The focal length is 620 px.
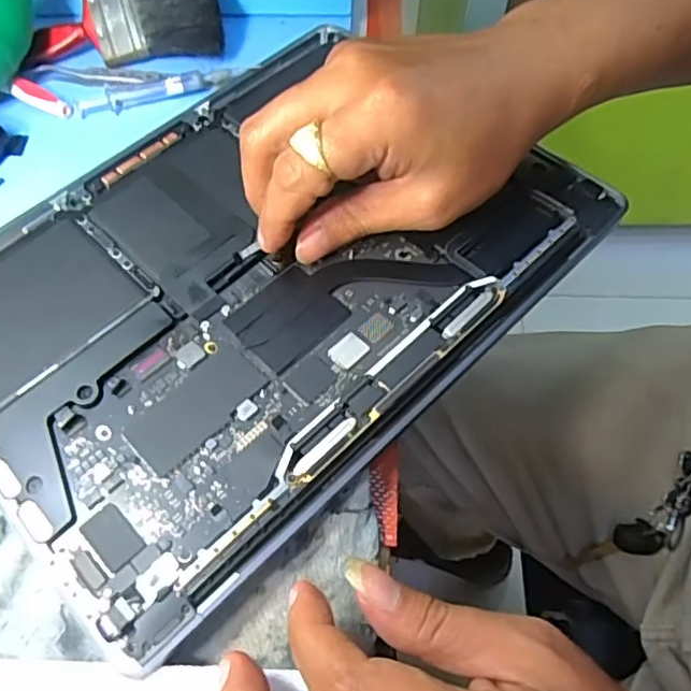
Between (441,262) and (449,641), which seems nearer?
(449,641)

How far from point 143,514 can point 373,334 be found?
0.120 metres

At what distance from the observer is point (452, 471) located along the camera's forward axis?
0.550 metres

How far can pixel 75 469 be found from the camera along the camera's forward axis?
23.8 centimetres

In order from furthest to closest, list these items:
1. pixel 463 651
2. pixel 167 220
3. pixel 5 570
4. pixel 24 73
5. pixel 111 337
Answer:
1. pixel 24 73
2. pixel 167 220
3. pixel 111 337
4. pixel 5 570
5. pixel 463 651

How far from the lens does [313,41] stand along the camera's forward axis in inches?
14.82

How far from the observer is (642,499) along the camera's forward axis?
473 mm

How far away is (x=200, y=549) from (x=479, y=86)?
8.03 inches

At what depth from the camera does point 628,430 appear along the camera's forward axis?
0.481 metres

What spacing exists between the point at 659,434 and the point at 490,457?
0.124m

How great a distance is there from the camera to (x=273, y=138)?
252mm

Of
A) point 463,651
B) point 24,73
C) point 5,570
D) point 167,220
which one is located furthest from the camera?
point 24,73

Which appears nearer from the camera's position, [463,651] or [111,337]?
[463,651]

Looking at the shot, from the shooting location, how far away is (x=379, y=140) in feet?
0.767

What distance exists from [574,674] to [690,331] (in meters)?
0.425

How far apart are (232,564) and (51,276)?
0.160 meters

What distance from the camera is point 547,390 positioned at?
20.17 inches

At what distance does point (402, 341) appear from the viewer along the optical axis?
0.270 m

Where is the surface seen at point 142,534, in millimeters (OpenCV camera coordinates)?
(-76, 71, 227)

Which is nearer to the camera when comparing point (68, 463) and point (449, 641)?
point (449, 641)

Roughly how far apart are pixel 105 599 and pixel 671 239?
4.450 feet

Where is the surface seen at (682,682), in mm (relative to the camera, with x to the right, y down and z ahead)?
(222, 223, 434)

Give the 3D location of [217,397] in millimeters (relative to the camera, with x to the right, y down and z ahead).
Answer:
(-53, 21, 256)
